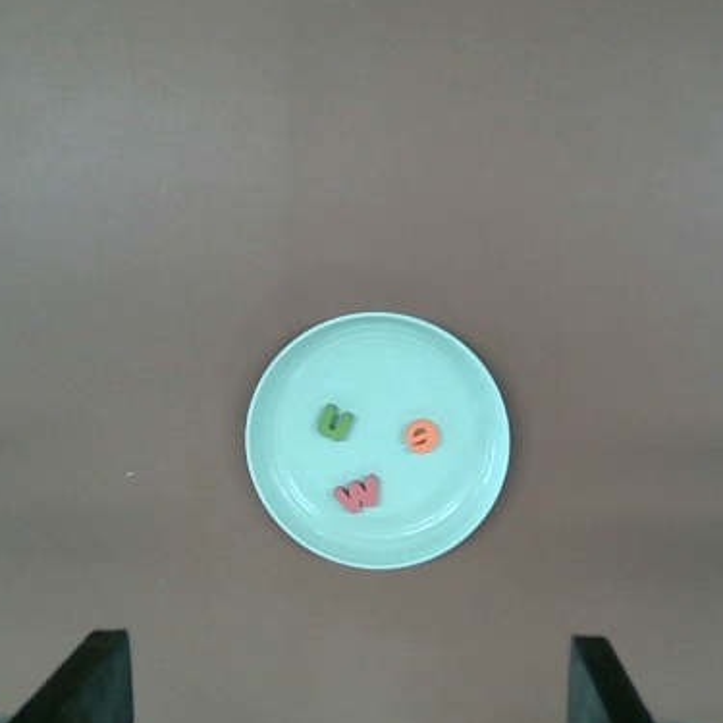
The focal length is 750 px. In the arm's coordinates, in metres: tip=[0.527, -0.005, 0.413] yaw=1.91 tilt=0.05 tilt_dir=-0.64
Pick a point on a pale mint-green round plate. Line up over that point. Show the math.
Pale mint-green round plate: at (394, 369)
Where the gripper would land: (409, 381)
Gap right in the picture ≈ -0.012 m
Gap up in the picture ≈ 0.009 m
Picture right, in the arm's axes = (cos(yaw), sin(yaw)) = (cos(1.91), sin(1.91)) = (-0.333, 0.943)
Picture up, in the arm's axes = (-sin(yaw), cos(yaw)) = (-0.943, -0.333)
Move = gap right · picture right + gap up · picture up = -0.012 · (-0.333, 0.943) + 0.009 · (-0.943, -0.333) = (-0.004, -0.014) m
Target = tip + move = (0.527, -0.005) + (-0.004, -0.014) = (0.523, -0.019) m
Length of the move = √((-0.004)² + (-0.014)²) = 0.015 m
Lined up before the move (within 0.02 m)? 0.015 < 0.02, so yes
